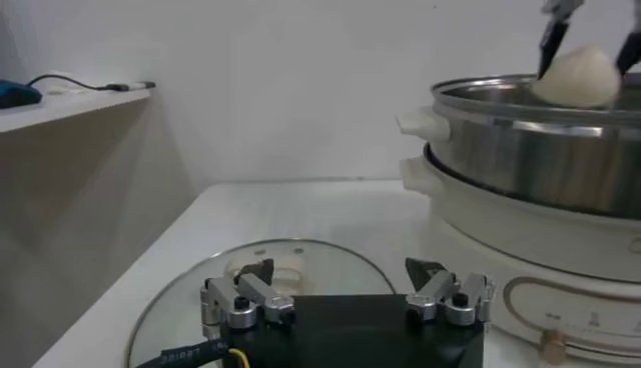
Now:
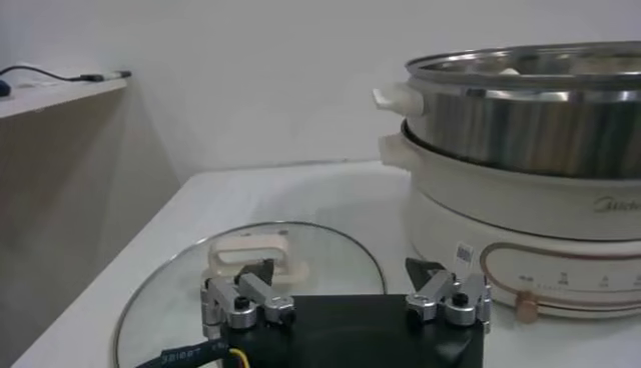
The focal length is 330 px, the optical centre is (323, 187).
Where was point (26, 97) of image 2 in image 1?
[54, 105]
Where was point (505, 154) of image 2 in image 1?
[533, 187]
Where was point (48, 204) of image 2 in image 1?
[67, 208]
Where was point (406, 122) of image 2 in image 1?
[429, 146]
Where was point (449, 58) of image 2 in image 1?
[475, 82]
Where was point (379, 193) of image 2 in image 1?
[395, 214]
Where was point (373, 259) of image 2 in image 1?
[389, 284]
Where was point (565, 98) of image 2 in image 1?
[598, 134]
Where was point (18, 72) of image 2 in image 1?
[49, 80]
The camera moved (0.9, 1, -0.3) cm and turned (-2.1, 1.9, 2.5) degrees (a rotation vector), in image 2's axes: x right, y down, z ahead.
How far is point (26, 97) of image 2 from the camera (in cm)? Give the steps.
Same point in image 1: (54, 105)
Lens distortion: small
Corrected for the turn = (54, 105) rotated by (2.1, -1.9, -2.5) degrees = (29, 102)
Parallax in y = 102 - 97 = 5 px, too small to triangulate
Depth by eye ≈ 47.0 cm
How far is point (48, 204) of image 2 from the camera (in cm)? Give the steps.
Same point in image 1: (67, 208)
Lens distortion: small
Corrected for the turn = (67, 208) rotated by (2.1, -1.9, -2.5) degrees = (51, 208)
Parallax in y = 208 - 204 = 4 px, too small to triangulate
Depth by eye ≈ 75.9 cm
